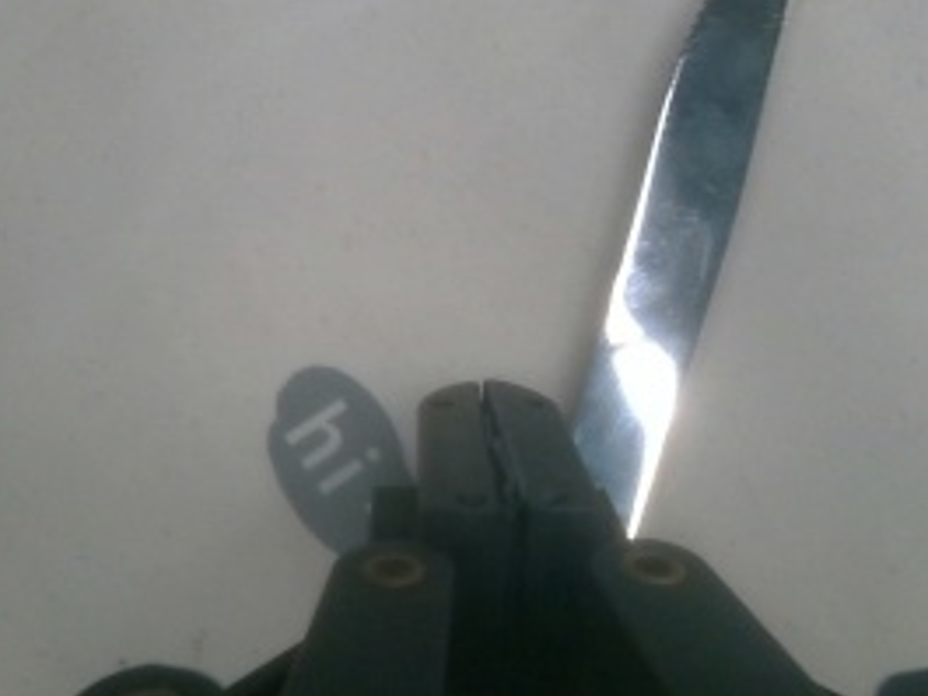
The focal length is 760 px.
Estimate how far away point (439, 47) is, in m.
0.13
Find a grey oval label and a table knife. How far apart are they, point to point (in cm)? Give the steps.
Grey oval label: pixel (334, 456), depth ≈ 11.7 cm
Table knife: pixel (667, 260), depth ≈ 12.2 cm
Offset across the image ≈ 6.1 cm
Depth offset = 12.2 - 11.7 = 0.5 cm
Straight-line distance = sqrt(offset across the image^2 + depth offset^2) = sqrt(6.1^2 + 0.5^2) = 6.1 cm
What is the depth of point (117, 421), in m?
0.12
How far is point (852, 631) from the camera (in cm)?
11.5
